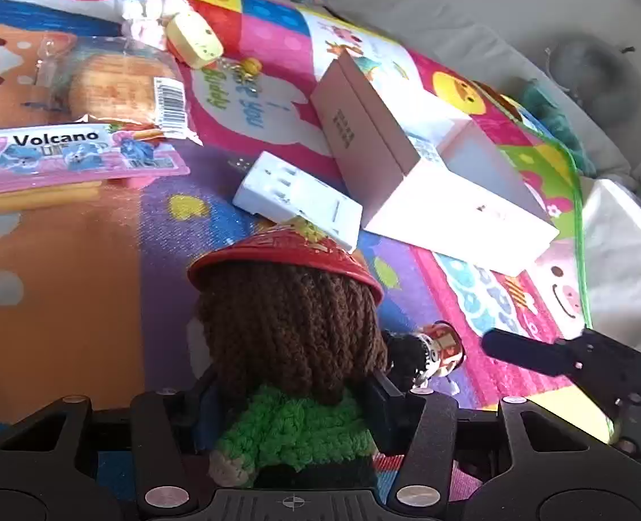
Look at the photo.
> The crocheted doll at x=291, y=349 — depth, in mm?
Depth: 121 mm.
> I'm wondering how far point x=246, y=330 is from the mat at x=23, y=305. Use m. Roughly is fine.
~0.10 m
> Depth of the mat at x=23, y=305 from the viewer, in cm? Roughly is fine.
That's 14 cm.
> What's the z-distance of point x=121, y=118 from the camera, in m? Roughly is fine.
Depth: 0.21 m.
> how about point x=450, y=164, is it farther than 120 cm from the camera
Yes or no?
no
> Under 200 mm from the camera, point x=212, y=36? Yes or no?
no
